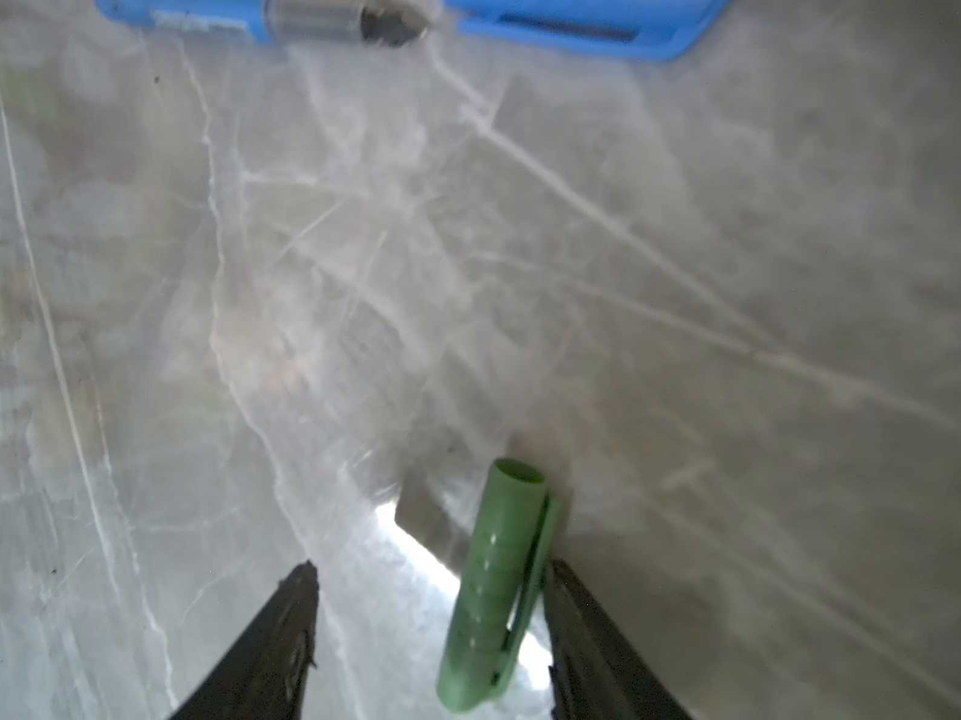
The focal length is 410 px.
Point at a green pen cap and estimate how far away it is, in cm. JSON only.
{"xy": [518, 513], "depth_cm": 9.2}
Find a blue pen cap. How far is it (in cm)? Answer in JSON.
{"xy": [628, 24], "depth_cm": 8.0}
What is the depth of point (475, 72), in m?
0.098
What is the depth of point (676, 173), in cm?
8.4
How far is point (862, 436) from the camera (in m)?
0.075
